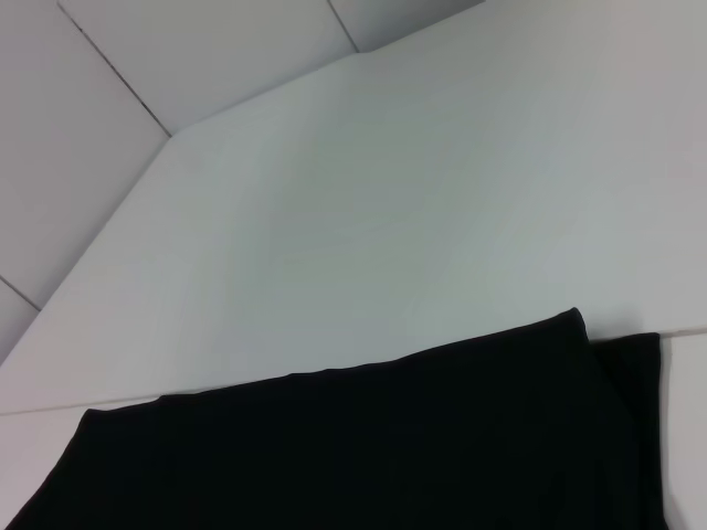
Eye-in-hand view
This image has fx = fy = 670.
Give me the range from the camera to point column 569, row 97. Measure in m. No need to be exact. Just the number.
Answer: 0.60
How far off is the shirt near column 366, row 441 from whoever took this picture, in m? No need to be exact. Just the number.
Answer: 0.44
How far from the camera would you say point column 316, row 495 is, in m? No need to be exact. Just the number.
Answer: 0.43
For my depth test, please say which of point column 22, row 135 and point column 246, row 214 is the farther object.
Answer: point column 22, row 135
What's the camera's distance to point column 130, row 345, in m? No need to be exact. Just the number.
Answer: 0.73
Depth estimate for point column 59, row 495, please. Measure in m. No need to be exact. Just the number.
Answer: 0.58
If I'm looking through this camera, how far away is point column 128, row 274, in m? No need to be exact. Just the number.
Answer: 0.87
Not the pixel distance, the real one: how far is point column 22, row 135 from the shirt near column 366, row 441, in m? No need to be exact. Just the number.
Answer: 0.80
